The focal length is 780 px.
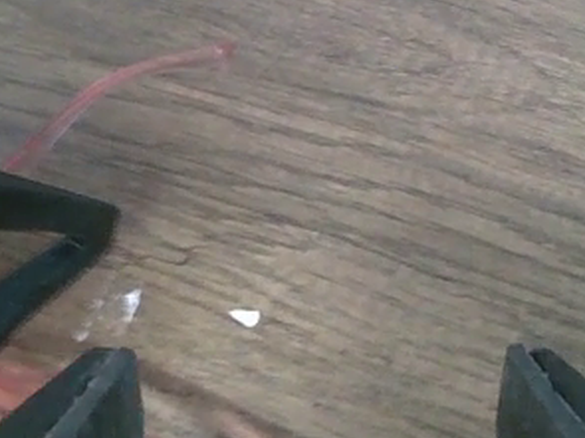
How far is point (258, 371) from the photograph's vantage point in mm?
233

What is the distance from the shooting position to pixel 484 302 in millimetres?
230

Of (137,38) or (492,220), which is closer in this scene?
(492,220)

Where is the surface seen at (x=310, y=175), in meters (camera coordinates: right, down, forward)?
(0.006, -0.015, 0.254)

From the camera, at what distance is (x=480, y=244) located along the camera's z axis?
0.237m

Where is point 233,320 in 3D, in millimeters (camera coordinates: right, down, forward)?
(-18, 30, 240)

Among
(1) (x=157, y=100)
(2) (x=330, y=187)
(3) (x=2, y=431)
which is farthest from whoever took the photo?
(1) (x=157, y=100)

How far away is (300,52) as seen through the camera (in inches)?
10.74

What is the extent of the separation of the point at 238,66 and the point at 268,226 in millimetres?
63

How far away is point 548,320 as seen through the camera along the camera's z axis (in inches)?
8.89

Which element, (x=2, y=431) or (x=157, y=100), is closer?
(x=2, y=431)

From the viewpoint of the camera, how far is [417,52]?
0.872 feet

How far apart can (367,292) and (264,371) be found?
38 millimetres

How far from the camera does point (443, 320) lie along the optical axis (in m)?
0.230

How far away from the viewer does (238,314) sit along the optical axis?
240 mm

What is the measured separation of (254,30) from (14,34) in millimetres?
95

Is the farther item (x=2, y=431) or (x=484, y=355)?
(x=484, y=355)

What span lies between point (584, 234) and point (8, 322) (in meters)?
0.163

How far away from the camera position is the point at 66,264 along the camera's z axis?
21.0 cm

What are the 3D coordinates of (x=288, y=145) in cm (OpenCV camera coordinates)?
(-0.1, -2.5, 25.9)

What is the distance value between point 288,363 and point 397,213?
5.7cm

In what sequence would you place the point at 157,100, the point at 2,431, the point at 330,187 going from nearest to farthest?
the point at 2,431 < the point at 330,187 < the point at 157,100

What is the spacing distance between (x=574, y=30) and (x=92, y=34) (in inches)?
6.95
